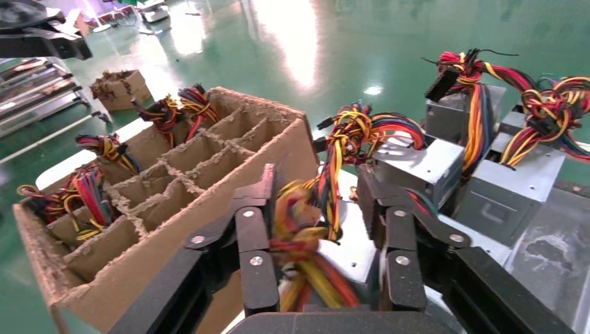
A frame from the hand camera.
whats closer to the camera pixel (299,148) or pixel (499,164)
Pixel (499,164)
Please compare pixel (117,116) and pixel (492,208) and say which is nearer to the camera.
Pixel (492,208)
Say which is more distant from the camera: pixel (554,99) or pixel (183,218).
Pixel (183,218)
